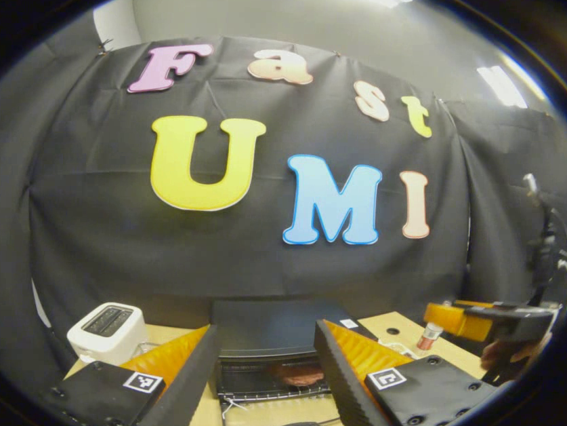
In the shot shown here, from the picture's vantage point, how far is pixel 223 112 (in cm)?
60.9

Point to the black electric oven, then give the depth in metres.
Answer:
(261, 329), 0.387 metres

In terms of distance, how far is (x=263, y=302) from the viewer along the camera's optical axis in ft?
1.702

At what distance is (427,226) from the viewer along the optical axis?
0.823 metres

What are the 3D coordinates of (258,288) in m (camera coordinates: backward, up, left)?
(-0.630, -0.265, 0.075)

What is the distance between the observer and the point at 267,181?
0.637 metres

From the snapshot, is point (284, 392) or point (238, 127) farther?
point (238, 127)

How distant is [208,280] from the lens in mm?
589

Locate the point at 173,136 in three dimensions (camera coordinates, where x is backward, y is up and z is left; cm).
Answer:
(-55.4, 26.8, 32.3)

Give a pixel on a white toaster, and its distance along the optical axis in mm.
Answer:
(106, 329), 282 mm

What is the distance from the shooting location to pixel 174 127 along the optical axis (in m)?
0.555

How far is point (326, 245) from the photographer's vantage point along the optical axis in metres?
0.686

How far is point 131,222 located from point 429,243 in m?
1.170

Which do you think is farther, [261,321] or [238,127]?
[238,127]

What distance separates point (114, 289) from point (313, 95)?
1036mm

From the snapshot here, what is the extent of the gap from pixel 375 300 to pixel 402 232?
32.9cm

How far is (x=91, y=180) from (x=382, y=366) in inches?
31.24

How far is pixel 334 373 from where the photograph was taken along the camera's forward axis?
7.9 cm
